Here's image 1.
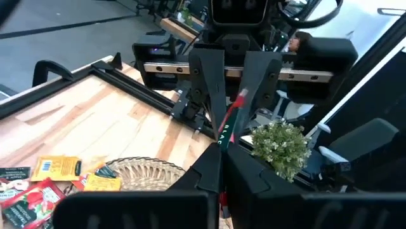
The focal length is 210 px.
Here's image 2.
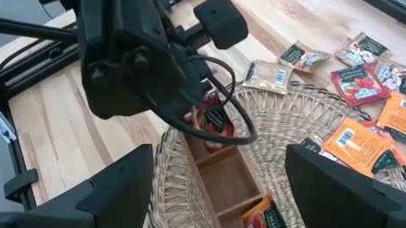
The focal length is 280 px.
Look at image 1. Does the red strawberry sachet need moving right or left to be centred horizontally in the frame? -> Right.
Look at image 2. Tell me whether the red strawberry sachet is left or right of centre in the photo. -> Right.
